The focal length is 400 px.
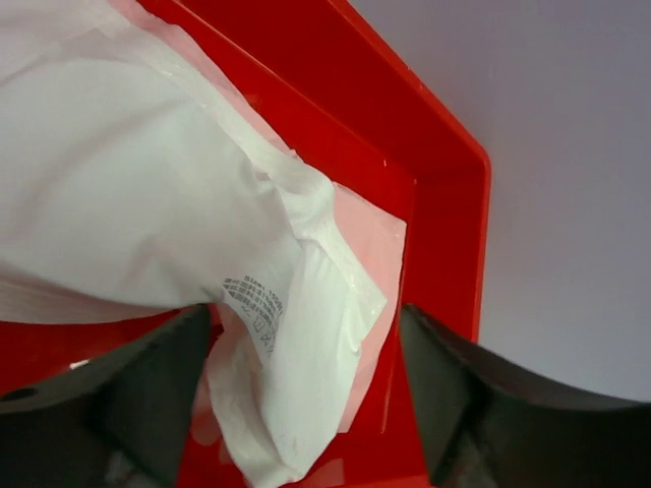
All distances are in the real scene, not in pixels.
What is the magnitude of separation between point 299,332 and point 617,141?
0.296m

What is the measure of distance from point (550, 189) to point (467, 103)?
4.36 inches

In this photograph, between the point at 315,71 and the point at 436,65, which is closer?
the point at 315,71

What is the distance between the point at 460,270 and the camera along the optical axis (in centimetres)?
36.1

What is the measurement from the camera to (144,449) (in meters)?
0.094

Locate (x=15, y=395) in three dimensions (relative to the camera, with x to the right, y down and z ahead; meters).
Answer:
(-0.059, 0.028, 0.073)

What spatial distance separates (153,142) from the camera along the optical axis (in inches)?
7.19

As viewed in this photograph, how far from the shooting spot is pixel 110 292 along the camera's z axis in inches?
6.36

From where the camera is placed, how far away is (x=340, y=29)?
0.254m

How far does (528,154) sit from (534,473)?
13.85 inches

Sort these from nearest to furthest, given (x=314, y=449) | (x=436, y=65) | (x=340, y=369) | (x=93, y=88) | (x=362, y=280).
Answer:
1. (x=93, y=88)
2. (x=314, y=449)
3. (x=340, y=369)
4. (x=362, y=280)
5. (x=436, y=65)

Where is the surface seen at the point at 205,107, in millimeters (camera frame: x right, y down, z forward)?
(-65, -72, 204)

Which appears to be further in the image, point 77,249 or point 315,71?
point 315,71

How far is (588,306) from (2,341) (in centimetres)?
45.1

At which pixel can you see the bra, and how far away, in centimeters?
(132, 193), 17.3 centimeters

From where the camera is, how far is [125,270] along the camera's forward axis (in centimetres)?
16.5

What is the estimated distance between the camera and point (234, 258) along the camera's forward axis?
0.191 metres

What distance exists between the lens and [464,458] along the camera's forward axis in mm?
88
